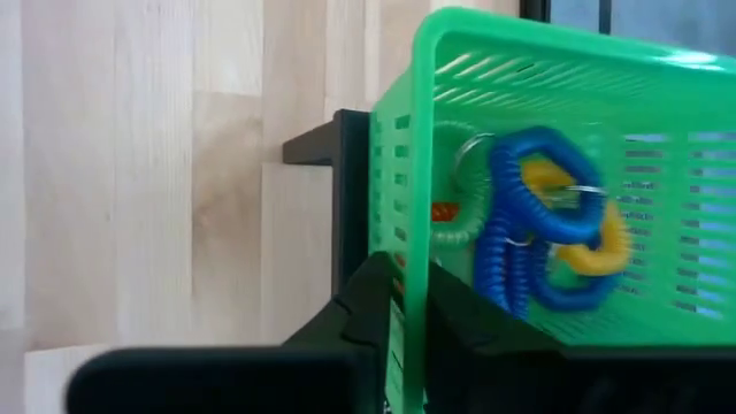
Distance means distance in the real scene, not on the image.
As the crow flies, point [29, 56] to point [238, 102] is 121mm.
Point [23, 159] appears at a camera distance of 226mm.
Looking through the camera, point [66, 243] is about 235mm away.
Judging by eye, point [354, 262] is 144mm from the camera.
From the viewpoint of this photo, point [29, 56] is 225mm away.
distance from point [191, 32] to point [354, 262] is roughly 215mm
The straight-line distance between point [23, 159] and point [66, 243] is 56mm.
